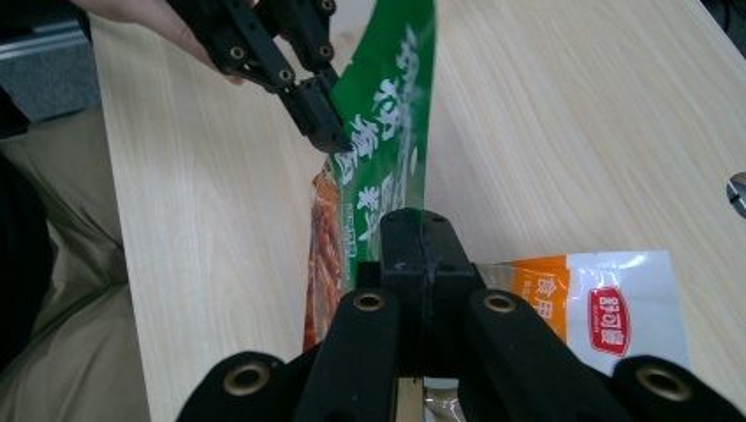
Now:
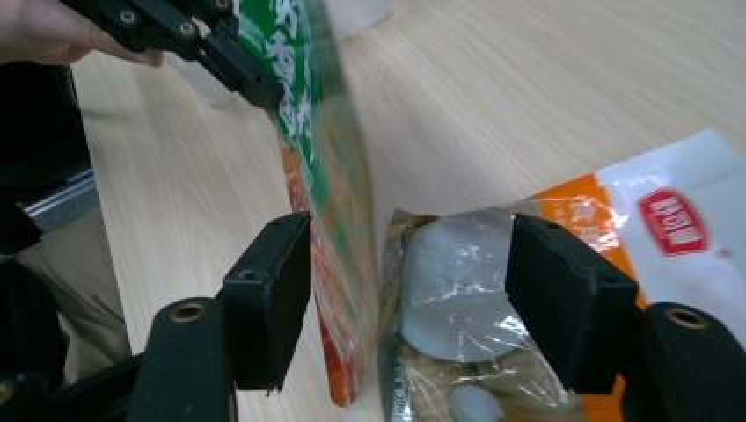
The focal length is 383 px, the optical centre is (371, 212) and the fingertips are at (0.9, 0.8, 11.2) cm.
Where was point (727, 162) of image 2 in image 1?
[667, 288]
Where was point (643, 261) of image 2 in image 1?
[576, 344]
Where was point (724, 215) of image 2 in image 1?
[645, 332]
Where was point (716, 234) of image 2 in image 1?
[632, 346]
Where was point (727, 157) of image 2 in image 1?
[669, 283]
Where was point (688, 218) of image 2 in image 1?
[620, 322]
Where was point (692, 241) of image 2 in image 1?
[616, 344]
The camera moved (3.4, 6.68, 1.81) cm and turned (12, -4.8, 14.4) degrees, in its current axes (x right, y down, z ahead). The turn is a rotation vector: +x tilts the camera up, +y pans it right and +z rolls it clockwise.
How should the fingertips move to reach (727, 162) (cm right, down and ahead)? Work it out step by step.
Match in image 1: (667, 288)
Lens distortion: small
Without the rotation = (667, 288) rotated by (-12, 4.8, -14.4) degrees = (760, 292)
Disparity in y = 292 - 162 = 130 px
Pixels from centre = 292 - 212 = 80 px
Depth = (focal length × move down - pixels from centre × move ahead) / disparity = (383 × 6.68 - 80 × 1.81) / 130 = (2558.44 - 144.8) / 130 = 2413.64 / 130 = 18.6 cm
Right of the camera = (x - centre x) × depth / focal length = (727 - 371) × 18.6 / 383 = 17.3 cm
Down from the camera = (y - centre y) × depth / focal length = (162 - 212) × 18.6 / 383 = -2.4 cm
From the fingertips = (right, down, depth) - fingertips = (17.3, -2.4, 18.6) - (0.9, 0.8, 11.2) = (16.4, -3.2, 7.4) cm
Between the fingers? no
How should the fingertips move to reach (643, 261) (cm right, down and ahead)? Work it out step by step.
Match in image 1: (576, 344)
Lens distortion: small
Without the rotation = (576, 344) rotated by (-12, 4.8, -14.4) degrees = (682, 381)
Disparity in y = 381 - 261 = 120 px
Pixels from centre = 381 - 212 = 169 px
Depth = (focal length × move down - pixels from centre × move ahead) / disparity = (383 × 6.68 - 169 × 1.81) / 120 = (2558.44 - 305.89) / 120 = 2252.55 / 120 = 18.8 cm
Right of the camera = (x - centre x) × depth / focal length = (643 - 371) × 18.8 / 383 = 13.4 cm
Down from the camera = (y - centre y) × depth / focal length = (261 - 212) × 18.8 / 383 = 2.4 cm
From the fingertips = (right, down, depth) - fingertips = (13.4, 2.4, 18.8) - (0.9, 0.8, 11.2) = (12.5, 1.6, 7.6) cm
Between the fingers? no
